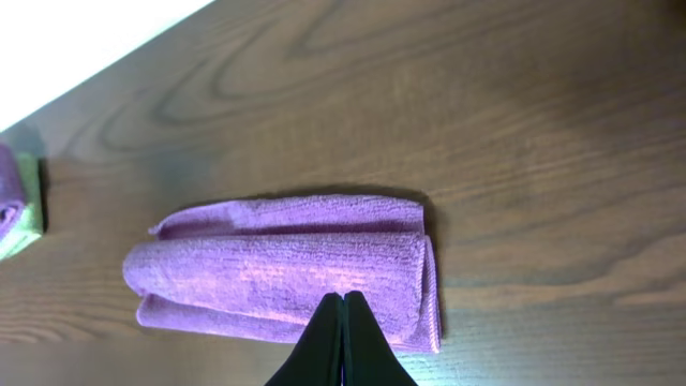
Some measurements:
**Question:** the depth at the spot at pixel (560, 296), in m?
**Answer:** ~0.210 meters

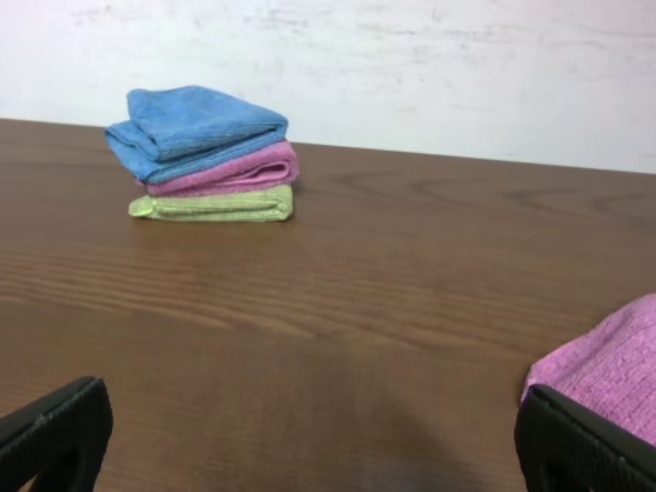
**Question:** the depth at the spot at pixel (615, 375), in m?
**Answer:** ~0.298 meters

